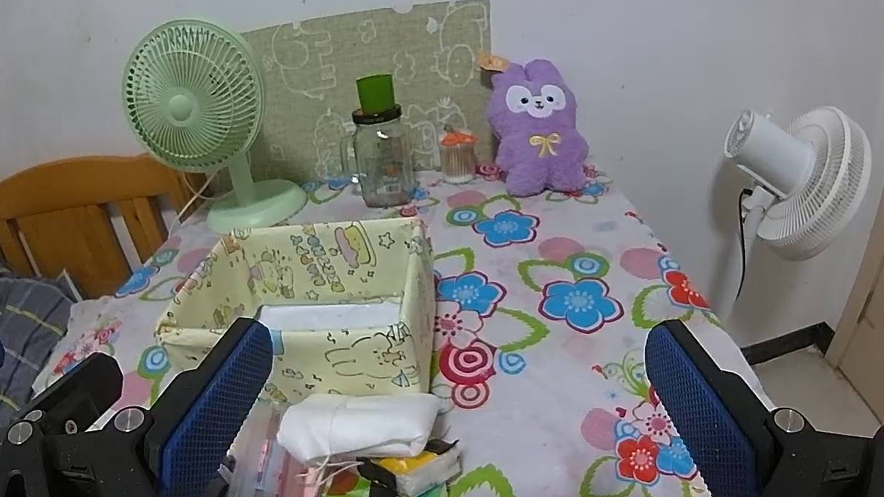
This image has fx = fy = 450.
Numbering the items starting from the image's right edge, which gets number 1, the green desk fan or the purple plush bunny? The purple plush bunny.
If this picture were rotated 180 degrees, would the purple plush bunny end up to the right or left of the green desk fan? Left.
